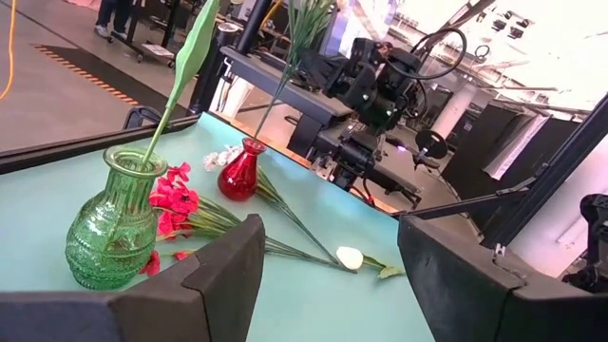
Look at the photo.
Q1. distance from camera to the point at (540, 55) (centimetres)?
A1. 426.8 cm

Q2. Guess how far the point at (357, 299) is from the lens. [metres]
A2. 0.450 m

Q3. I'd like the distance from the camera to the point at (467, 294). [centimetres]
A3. 6.9 cm

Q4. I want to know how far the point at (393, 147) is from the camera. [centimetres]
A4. 139.5 cm

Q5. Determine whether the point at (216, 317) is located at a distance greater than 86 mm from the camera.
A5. nope

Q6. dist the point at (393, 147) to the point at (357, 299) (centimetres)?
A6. 104.3 cm

